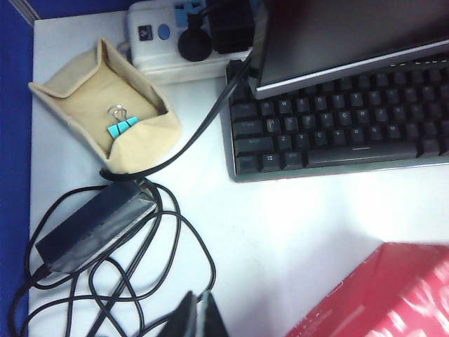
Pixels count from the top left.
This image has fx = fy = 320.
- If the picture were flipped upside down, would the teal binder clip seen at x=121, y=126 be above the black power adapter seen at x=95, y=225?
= no
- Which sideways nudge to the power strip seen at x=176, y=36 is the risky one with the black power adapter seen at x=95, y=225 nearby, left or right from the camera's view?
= left
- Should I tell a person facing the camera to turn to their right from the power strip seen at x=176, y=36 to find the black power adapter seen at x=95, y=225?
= yes
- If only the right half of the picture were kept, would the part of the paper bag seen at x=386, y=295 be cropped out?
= no
